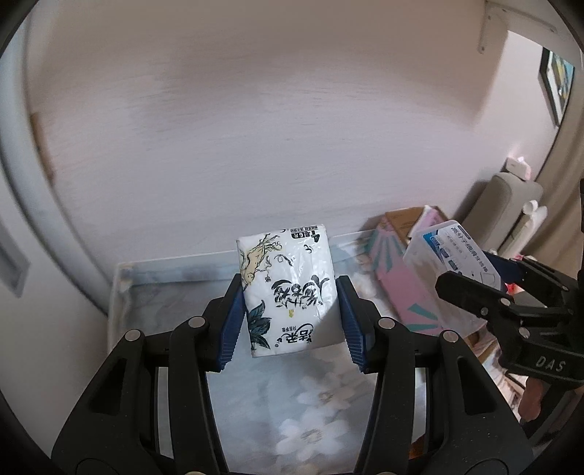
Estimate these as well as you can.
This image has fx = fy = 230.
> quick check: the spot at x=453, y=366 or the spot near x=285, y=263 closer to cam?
the spot at x=453, y=366
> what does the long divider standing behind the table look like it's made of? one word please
plastic
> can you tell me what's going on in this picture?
a black two-fingered gripper is over a pale patterned surface with a white item with black markings between its fingers, while another black gripper on the right is by a clear, crinkly package near an open box.
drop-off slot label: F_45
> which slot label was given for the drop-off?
the drop-off slot is F_45.
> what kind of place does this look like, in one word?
indoors
